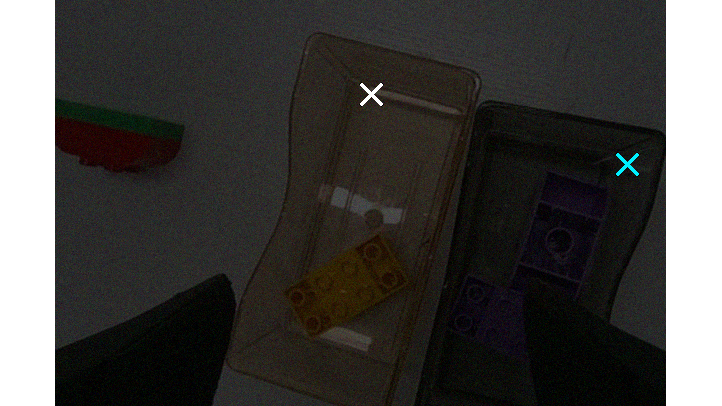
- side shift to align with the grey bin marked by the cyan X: Right by 0.116 m
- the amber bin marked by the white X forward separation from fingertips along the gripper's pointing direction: 0.171 m
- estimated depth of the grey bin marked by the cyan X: 0.270 m
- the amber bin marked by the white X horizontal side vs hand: Left
